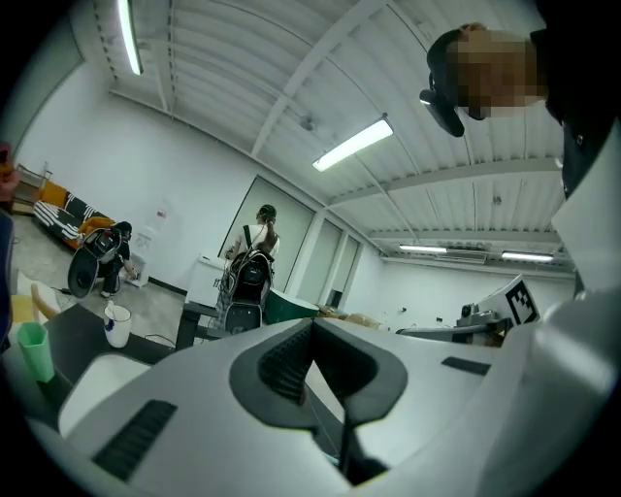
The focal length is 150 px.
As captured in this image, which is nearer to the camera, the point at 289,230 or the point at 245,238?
the point at 245,238

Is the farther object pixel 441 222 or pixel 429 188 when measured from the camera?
pixel 441 222

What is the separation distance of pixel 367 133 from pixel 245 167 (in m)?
2.19

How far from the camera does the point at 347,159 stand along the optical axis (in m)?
1.99

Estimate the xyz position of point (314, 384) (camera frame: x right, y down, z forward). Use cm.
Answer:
(5.5, 149.9, 126.3)

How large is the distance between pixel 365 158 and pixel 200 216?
8.843ft

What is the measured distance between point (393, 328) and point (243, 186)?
530.0cm

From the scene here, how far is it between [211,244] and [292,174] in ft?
6.46

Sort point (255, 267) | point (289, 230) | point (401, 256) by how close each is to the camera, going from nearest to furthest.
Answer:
point (255, 267), point (289, 230), point (401, 256)

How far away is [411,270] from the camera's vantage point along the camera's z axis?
4.05 meters

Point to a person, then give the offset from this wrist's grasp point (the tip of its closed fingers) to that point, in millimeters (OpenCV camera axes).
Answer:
(260, 234), offset (-432, -171, 1116)

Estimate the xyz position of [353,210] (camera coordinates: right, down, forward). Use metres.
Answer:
(1.036, -0.900, 3.344)

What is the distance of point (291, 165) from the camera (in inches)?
100.06

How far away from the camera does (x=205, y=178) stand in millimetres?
2036

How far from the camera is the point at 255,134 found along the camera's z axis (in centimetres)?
197.3

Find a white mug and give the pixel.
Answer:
(117, 327)

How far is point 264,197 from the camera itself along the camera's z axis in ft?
9.01

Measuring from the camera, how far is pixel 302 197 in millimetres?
3139

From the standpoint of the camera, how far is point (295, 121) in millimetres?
1592
